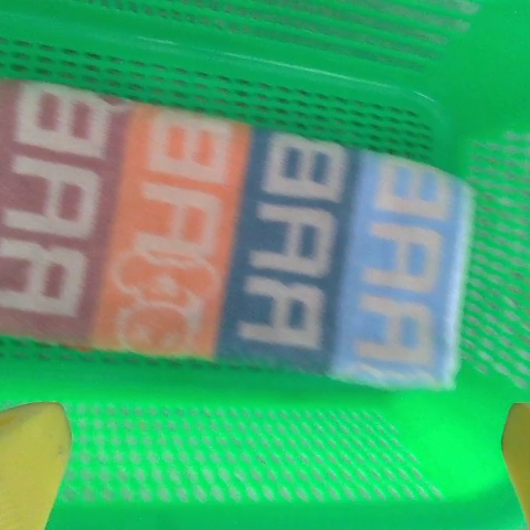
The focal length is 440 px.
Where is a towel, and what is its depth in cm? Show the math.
Location: (123, 225)
Edge pixels: (193, 355), (229, 122)
Apparent size = √((229 − 193)² + (355 − 122)²) = 236 px
Real size ≈ 12.3 cm
Depth = focal length × real size / apparent size = 440 × 12.3 / 236 = 22.9 cm
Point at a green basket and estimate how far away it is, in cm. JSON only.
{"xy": [500, 93], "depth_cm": 23.1}
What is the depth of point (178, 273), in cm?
22.5
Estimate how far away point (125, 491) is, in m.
0.172
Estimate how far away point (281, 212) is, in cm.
23.3
